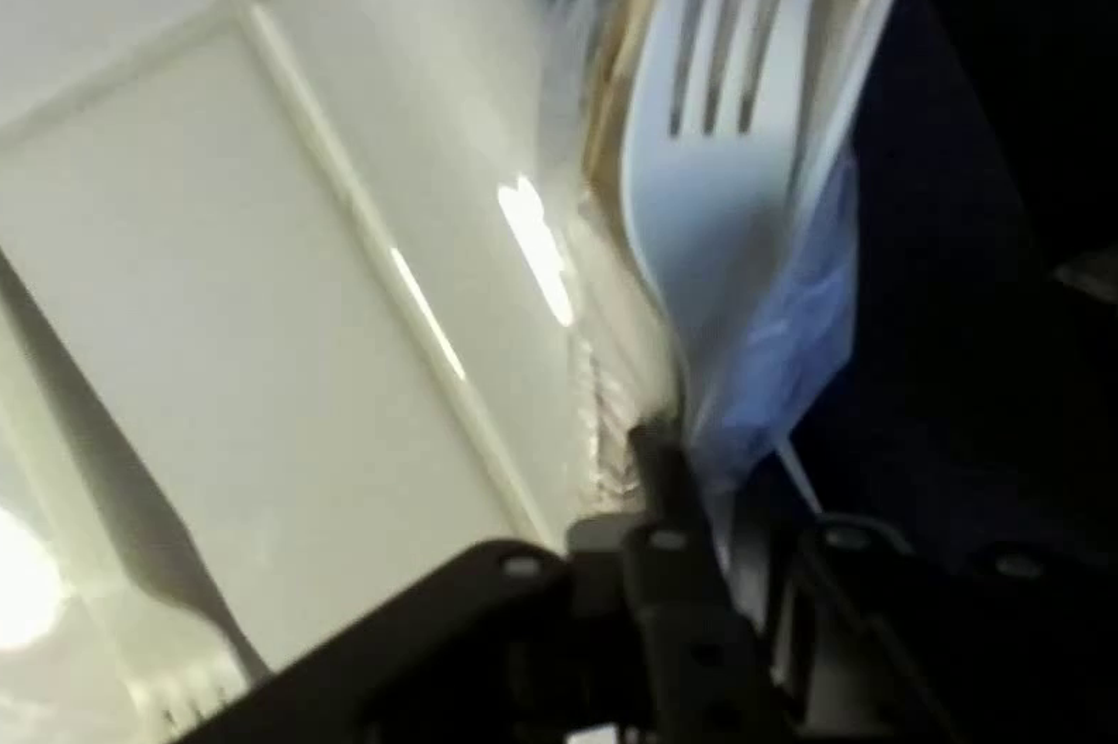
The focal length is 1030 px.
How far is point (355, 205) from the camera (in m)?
0.20
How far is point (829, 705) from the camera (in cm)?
11.6
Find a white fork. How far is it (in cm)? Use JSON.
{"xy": [708, 166], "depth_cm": 15.2}
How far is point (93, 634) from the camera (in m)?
0.22
